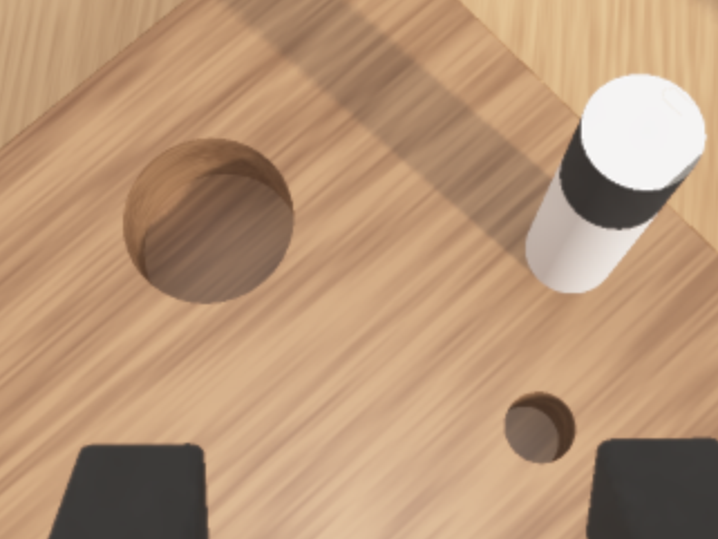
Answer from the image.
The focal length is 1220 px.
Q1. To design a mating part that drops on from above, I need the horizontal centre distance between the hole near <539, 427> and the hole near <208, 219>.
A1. 6 centimetres

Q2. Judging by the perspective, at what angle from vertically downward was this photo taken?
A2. 13°

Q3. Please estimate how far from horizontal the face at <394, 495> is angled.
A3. 0°

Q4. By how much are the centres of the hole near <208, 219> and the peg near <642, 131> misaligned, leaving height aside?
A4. 5 centimetres

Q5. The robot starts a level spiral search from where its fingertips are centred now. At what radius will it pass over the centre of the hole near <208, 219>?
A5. 5 centimetres

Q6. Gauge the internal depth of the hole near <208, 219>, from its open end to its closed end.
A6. 2 centimetres

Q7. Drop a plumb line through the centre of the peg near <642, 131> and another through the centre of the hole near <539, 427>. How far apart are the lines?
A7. 3 centimetres

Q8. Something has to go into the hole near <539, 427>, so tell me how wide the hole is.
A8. 1 centimetre

